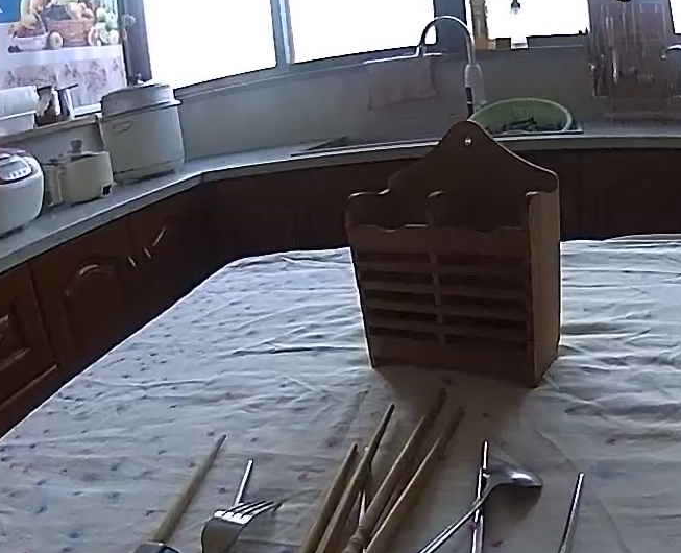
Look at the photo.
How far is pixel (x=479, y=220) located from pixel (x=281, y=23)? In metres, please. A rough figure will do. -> 2.2 m
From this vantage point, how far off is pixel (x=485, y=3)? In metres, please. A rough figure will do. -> 2.0 m
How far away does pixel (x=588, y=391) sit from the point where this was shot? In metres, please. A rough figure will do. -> 0.4 m
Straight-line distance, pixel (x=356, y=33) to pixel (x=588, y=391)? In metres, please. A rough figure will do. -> 2.2 m
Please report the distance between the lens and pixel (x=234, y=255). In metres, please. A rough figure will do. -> 1.9 m
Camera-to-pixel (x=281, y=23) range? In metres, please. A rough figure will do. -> 2.4 m
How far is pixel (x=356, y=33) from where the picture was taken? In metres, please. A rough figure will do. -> 2.4 m
